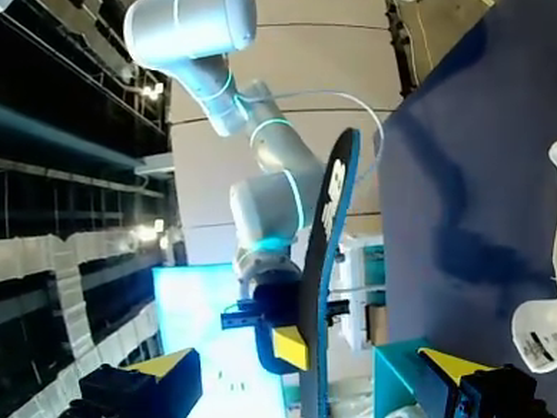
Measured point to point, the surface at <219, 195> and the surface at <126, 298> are 5.07 m apart.
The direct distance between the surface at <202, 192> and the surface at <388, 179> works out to 1.58 m.
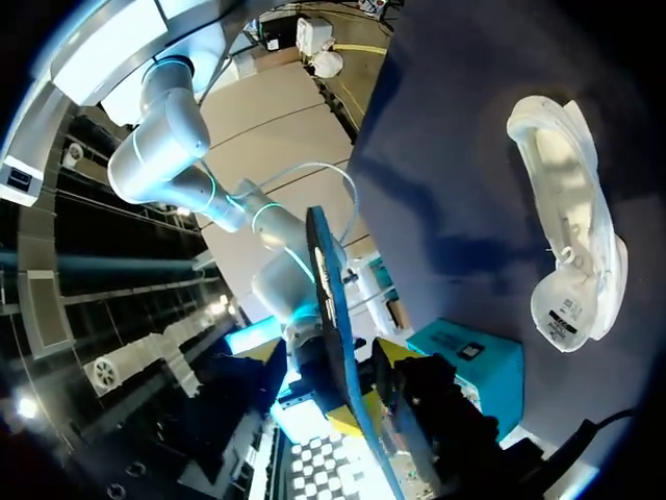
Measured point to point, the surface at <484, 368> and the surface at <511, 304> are 0.14 m apart.
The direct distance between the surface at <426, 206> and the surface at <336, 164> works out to 1.86 m.
